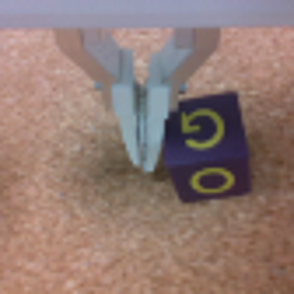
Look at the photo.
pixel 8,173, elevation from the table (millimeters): 0
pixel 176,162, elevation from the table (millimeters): 37
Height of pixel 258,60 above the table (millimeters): 0
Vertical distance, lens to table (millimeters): 161
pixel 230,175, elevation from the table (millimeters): 23
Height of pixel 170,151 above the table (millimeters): 38
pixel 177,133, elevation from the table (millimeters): 39
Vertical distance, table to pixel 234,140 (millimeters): 38
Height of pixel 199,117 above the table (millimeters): 39
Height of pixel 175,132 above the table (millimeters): 39
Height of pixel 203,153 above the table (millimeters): 38
